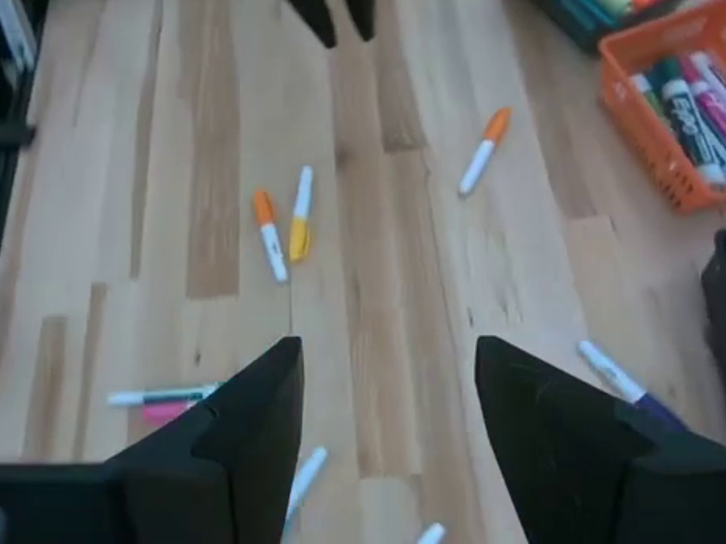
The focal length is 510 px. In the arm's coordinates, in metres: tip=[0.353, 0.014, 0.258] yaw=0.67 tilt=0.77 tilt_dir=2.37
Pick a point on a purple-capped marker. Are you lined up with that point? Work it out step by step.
Purple-capped marker: at (605, 370)
Going straight down, the gripper lands at: (405, 438)
Error right in the picture: about 0.139 m
Error up in the picture: about 0.042 m
Picture right, in the arm's axes = (cos(yaw), sin(yaw)) = (cos(0.67), sin(0.67)) = (0.784, 0.621)
Picture up, in the arm's axes = (-sin(yaw), cos(yaw)) = (-0.621, 0.784)
Move = error right * picture right + error up * picture up = 0.139 * (0.784, 0.621) + 0.042 * (-0.621, 0.784) = (0.083, 0.119) m
Target = tip + move = (0.353, 0.014) + (0.083, 0.119) = (0.436, 0.133) m
Length of the move = sqrt(0.083^2 + 0.119^2) = 0.145 m
Lined up (within 0.02 m)? 0.145 >= 0.02, so no
